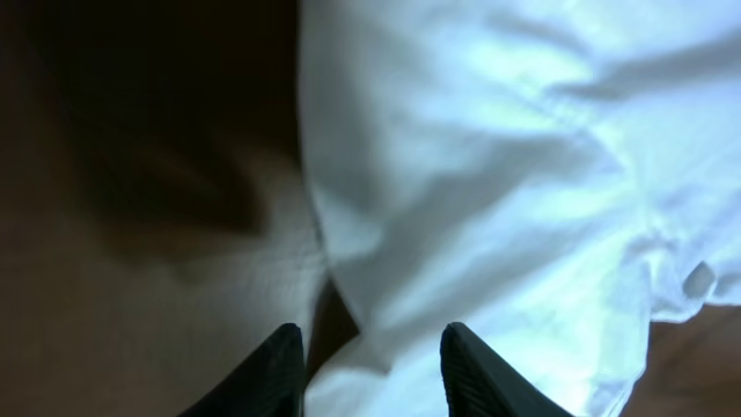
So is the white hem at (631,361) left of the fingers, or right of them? Right, judging by the image.
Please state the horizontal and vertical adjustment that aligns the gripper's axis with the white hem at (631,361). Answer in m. Go 0.138m to the right and 0.088m down.
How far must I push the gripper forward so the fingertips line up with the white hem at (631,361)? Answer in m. 0.072m more.
